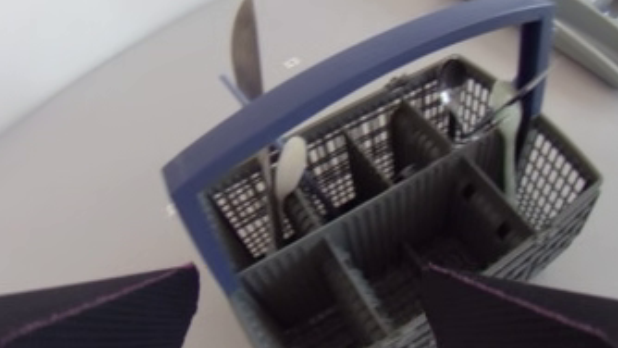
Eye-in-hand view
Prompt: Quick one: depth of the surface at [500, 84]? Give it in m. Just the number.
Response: 0.241

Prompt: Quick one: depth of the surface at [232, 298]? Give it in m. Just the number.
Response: 0.214

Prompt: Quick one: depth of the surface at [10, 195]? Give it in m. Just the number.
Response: 0.492

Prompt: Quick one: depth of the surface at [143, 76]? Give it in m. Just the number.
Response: 0.583

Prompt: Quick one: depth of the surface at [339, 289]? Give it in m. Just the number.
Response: 0.244

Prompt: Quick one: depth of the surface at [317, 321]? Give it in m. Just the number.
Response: 0.311

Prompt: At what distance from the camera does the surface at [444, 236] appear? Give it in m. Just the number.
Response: 0.310

